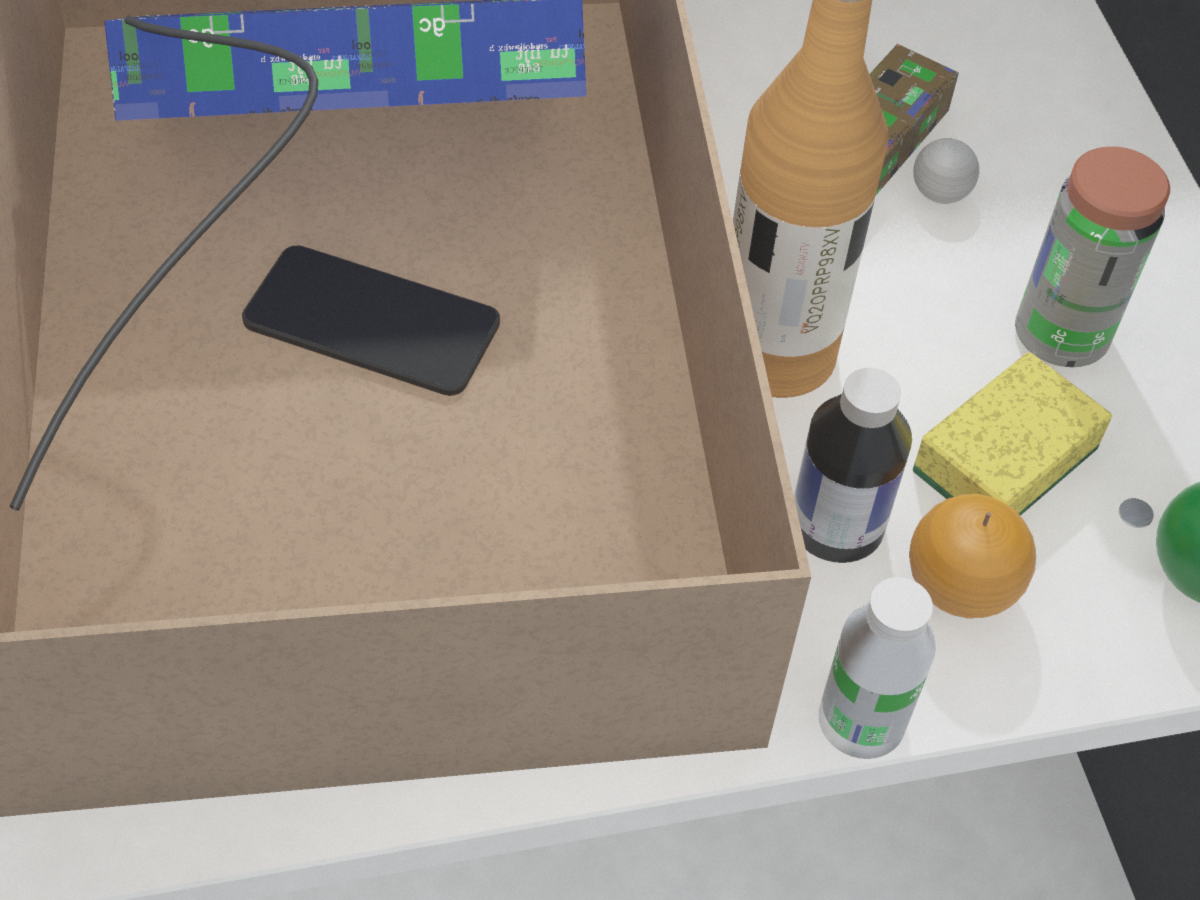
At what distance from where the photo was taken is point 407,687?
0.84 m

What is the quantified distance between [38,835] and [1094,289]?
65.5cm

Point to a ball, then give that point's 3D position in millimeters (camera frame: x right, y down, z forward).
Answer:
[946,170], at (224, -181, 1151)

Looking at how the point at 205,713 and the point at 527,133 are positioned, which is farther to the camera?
the point at 527,133

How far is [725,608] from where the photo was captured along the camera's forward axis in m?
0.82

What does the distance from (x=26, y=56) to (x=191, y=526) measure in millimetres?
328

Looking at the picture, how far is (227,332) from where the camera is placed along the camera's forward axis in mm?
1090

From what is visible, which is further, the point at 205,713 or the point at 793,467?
the point at 793,467

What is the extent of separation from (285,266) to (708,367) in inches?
11.20

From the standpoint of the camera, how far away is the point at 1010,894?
163.2 centimetres

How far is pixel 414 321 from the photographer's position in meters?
1.09

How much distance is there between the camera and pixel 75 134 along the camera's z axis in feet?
3.89

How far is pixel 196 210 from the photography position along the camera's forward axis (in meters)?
1.15

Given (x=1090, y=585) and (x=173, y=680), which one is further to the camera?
(x=1090, y=585)

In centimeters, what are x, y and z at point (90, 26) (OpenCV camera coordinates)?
(-35.7, -29.7, 124.7)

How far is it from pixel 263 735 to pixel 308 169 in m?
0.45

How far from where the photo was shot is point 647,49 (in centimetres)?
116.3

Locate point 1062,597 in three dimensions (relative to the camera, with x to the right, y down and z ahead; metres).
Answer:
(0.261, 0.083, 1.005)
